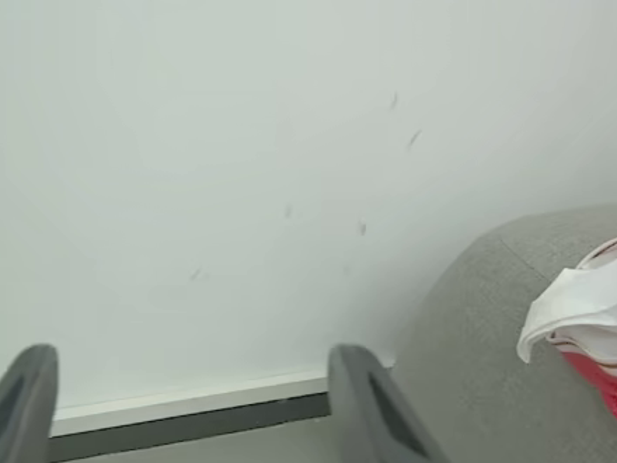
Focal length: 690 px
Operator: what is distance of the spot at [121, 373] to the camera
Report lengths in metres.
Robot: Roughly 0.639 m.
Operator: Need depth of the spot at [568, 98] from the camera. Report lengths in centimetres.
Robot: 75.6 cm.
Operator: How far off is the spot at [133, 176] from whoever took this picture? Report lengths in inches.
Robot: Close to 22.1 in.
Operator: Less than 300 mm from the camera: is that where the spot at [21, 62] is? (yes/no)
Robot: No
